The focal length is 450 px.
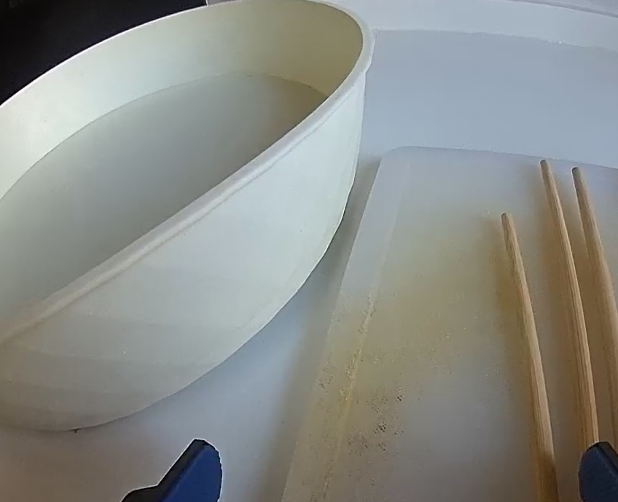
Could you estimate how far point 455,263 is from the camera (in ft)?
0.54

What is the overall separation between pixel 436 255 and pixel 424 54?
247 millimetres

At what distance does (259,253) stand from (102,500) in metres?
0.11

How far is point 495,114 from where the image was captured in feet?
0.84

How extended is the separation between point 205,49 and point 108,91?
8.4 cm

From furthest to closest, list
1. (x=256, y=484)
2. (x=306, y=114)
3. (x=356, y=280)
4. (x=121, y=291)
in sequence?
(x=306, y=114) → (x=356, y=280) → (x=256, y=484) → (x=121, y=291)

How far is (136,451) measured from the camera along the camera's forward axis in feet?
0.47

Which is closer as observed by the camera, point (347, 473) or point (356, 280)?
point (347, 473)

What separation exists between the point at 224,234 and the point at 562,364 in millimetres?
111

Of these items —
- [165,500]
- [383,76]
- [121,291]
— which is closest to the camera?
[165,500]

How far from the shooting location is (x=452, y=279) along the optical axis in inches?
6.26

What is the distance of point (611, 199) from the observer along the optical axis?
0.17 meters

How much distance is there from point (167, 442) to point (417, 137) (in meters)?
0.20

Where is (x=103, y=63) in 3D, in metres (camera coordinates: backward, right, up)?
(-0.297, -0.163, 0.146)

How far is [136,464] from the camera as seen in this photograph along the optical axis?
0.458ft

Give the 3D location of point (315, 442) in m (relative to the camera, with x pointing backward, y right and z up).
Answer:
(-0.127, 0.000, -0.057)

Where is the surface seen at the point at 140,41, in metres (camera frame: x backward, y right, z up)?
(-0.295, -0.133, 0.159)

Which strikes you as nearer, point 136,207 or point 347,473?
point 347,473

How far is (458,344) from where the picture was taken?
139mm

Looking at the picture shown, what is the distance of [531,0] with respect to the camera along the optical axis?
0.34 meters

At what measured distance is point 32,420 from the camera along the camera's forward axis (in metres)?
0.13

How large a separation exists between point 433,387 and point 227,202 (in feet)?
0.27
